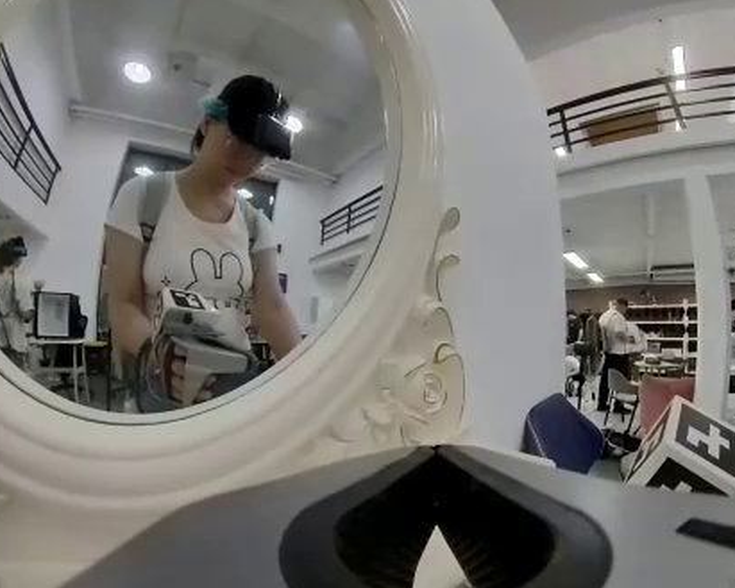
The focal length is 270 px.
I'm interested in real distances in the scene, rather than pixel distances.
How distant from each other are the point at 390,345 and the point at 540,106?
120.7cm

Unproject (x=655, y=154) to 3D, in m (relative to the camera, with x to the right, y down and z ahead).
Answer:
(2.587, -1.414, 1.477)

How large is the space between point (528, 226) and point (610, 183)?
8.376 feet

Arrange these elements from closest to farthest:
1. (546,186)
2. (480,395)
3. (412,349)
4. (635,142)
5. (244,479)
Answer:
(244,479) < (412,349) < (480,395) < (546,186) < (635,142)

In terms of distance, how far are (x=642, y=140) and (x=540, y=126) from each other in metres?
2.261

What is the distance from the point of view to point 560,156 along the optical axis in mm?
2327

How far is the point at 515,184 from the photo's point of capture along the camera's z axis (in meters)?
0.535

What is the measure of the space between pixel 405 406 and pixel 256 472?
151mm

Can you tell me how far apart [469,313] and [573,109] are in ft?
12.451

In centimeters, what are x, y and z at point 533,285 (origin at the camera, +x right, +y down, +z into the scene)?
(40.1, -2.6, 57.5)

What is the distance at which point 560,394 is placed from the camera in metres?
0.685

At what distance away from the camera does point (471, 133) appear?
40.9 centimetres

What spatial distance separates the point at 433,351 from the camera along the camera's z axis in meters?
0.306

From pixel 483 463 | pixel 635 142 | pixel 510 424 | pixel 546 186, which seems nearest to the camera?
pixel 483 463

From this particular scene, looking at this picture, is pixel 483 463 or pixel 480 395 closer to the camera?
pixel 483 463

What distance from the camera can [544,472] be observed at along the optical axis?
6.1 centimetres

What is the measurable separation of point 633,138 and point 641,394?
2.680 m

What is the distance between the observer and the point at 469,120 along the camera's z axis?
1.342 feet

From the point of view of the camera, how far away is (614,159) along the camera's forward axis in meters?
1.798

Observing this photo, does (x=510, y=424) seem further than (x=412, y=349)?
Yes

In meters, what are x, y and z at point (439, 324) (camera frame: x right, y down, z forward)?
(0.083, 0.036, 0.308)

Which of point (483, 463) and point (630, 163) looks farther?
point (630, 163)

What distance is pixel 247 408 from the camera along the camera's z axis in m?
0.184
